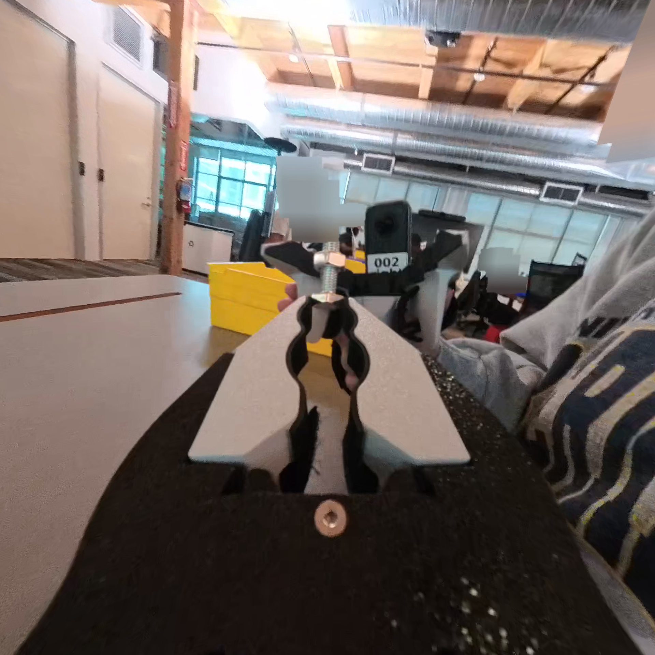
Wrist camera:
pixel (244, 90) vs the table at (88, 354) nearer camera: The table at (88, 354).
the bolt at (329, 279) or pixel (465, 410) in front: Pixel (465, 410).
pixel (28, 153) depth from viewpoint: 292.0 cm.
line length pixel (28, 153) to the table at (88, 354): 434.6 cm.
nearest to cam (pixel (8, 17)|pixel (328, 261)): Pixel (328, 261).
